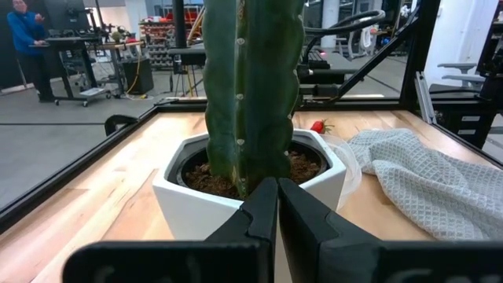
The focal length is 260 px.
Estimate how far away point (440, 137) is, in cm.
56.2
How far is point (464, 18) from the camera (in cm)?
324.3
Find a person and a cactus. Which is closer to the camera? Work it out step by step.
Person: at (23, 31), depth ≈ 325.7 cm
Cactus: at (251, 86), depth ≈ 15.5 cm
Comparison: 15.5 < 325.7
Answer: cactus
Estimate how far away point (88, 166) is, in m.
0.475
